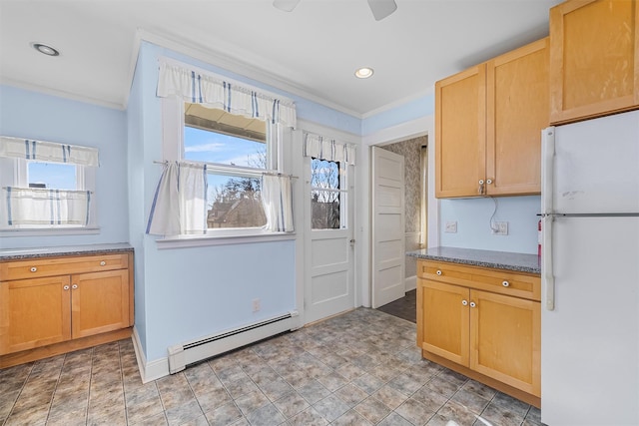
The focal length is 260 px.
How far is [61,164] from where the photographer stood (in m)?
2.88

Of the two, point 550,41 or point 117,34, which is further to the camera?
point 117,34

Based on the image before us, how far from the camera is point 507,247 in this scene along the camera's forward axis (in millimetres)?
2279

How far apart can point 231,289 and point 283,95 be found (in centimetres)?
203

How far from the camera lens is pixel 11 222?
2602 mm

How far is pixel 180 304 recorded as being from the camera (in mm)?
2131

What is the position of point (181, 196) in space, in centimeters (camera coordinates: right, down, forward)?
(-111, -14, 211)

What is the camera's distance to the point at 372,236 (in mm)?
3529

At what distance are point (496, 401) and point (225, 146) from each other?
2861 millimetres

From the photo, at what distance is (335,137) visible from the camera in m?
3.28

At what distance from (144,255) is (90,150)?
1.94 metres

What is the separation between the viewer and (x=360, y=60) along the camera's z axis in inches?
93.2

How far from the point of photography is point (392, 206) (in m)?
3.81

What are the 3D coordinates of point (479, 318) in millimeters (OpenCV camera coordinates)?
(1136, 750, 1859)

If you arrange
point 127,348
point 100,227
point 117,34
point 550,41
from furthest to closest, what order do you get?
point 100,227 > point 127,348 > point 117,34 > point 550,41

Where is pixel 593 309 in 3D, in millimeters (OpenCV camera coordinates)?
(1413, 499, 1353)

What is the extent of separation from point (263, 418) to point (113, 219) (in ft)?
9.52

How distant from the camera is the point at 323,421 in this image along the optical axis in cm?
157

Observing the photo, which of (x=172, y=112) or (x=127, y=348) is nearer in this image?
(x=172, y=112)

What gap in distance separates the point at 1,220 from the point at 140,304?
1725mm

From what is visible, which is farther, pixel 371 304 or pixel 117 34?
pixel 371 304

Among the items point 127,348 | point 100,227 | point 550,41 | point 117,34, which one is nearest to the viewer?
point 550,41

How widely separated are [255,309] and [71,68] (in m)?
2.87
